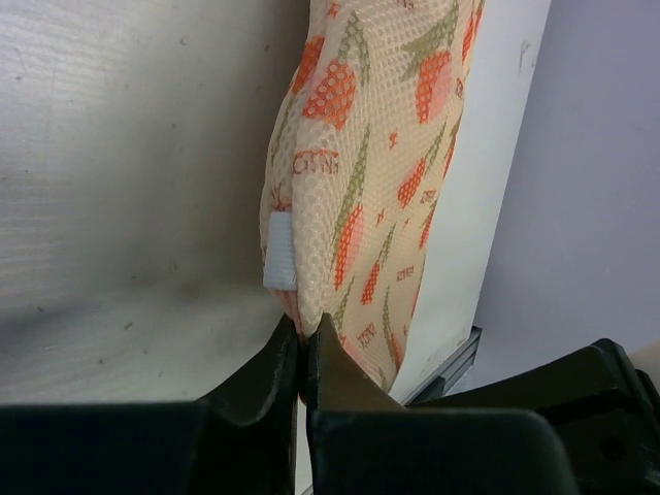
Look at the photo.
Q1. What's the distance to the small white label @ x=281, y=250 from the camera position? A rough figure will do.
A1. about 0.13 m

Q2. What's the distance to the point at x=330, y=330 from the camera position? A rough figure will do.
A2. about 0.12 m

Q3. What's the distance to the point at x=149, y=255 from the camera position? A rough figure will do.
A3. about 0.15 m

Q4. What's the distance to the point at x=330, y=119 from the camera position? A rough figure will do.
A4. about 0.13 m

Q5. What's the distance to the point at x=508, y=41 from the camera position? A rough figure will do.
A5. about 0.44 m

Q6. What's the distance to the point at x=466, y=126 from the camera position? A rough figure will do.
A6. about 0.40 m

